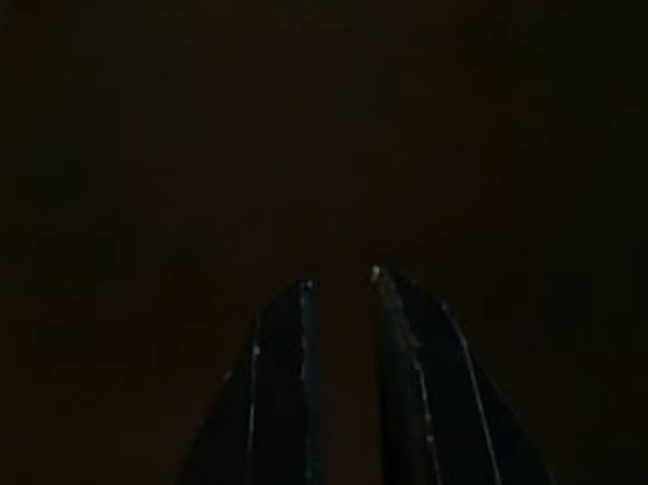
From the look of it, pixel (510, 185) is 31.2 cm from the camera.
The photo places pixel (499, 2) at a depth of 37.6 cm.
The 3D distance between pixel (62, 342) and pixel (452, 360) comes to 21.1 cm.
